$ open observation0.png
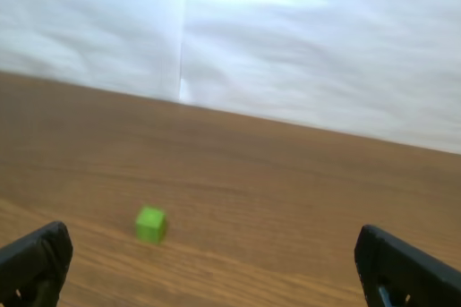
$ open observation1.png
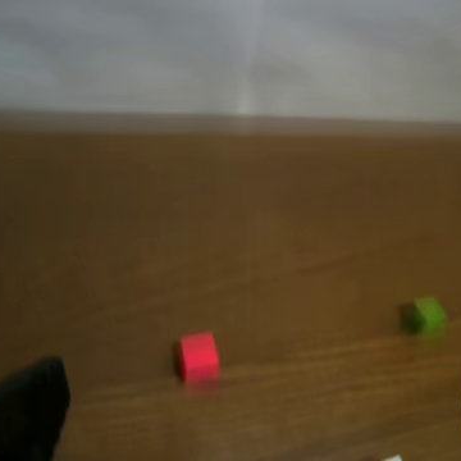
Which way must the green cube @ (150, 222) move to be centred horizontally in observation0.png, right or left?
Right
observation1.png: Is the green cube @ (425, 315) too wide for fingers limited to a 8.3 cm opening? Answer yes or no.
No
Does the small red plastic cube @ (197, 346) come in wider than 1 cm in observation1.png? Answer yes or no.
Yes
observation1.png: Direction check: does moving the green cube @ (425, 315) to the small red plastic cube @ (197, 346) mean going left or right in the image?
Left
